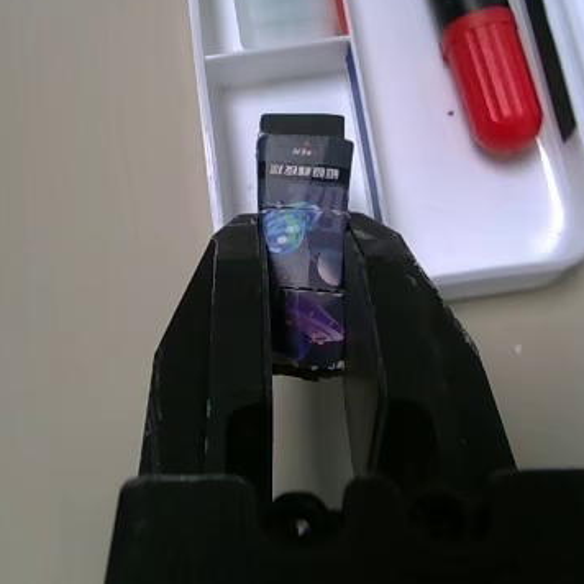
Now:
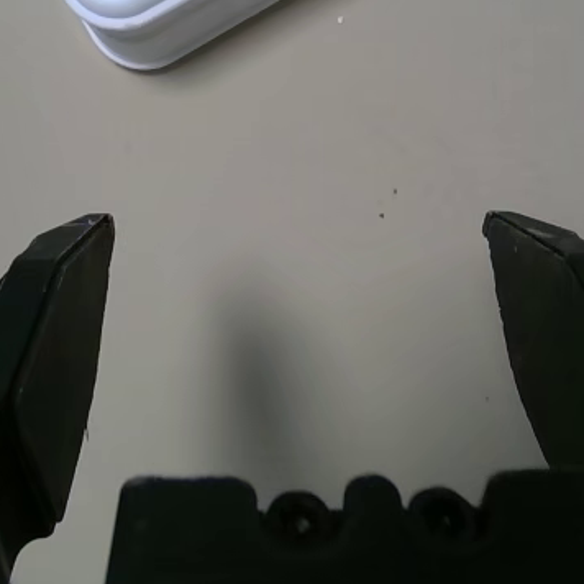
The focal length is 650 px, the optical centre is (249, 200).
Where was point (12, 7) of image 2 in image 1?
[143, 163]
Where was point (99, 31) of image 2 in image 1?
hidden
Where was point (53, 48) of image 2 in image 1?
[171, 238]
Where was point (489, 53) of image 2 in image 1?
out of view
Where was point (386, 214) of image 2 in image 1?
out of view
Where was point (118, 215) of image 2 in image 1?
hidden
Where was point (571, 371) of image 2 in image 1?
on the gripper
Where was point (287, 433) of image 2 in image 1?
out of view
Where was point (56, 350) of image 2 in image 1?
on the gripper
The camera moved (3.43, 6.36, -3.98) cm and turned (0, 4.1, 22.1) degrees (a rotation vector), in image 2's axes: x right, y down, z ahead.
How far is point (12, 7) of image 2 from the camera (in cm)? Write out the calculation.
In image 1: (143, 163)
Lens distortion: small
Corrected for the turn = (143, 163) rotated by (0, -4.1, -22.1) degrees = (89, 215)
Shift in y = 215 - 7 = 208 px
Pixels from centre = 215 - 200 = 15 px
Depth = (focal length · move down - pixels from centre · move ahead) / shift = (650 · 6.36 - 15 · (-3.98)) / 208 = (4134 - (-59.7)) / 208 = 4193.7 / 208 = 20.2 cm
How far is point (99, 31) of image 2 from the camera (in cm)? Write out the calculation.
In image 1: hidden, so can't triangulate
Depth by eye ≈ 18.2 cm
